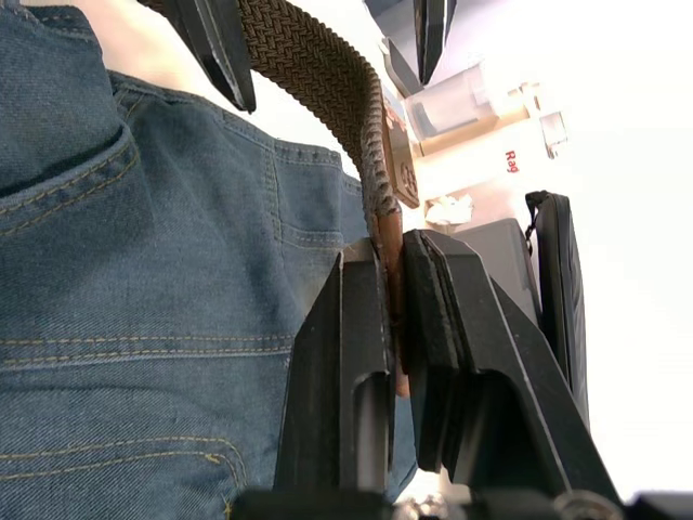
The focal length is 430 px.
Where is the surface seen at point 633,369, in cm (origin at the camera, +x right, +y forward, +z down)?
(37.0, 53.8, 14.6)

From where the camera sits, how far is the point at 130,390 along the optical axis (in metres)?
0.181

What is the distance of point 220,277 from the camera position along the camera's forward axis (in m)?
0.243

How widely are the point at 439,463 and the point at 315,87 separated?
0.373ft

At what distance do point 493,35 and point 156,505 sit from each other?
90.7cm

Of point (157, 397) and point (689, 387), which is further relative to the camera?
point (689, 387)

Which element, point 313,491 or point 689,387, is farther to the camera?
point 689,387

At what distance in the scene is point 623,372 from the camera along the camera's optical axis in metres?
0.542

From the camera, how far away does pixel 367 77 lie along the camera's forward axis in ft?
0.403

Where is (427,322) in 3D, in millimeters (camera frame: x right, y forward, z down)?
(12, 64, 10)

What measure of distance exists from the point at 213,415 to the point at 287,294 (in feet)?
0.326

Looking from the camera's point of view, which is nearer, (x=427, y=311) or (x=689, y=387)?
(x=427, y=311)

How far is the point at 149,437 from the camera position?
7.20 inches

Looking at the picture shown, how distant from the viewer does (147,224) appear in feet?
0.677

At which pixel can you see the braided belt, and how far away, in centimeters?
(324, 65), 13.3 centimeters

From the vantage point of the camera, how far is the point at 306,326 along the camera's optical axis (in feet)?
0.218

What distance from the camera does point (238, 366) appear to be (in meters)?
0.239

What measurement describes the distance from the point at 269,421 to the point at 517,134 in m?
0.533
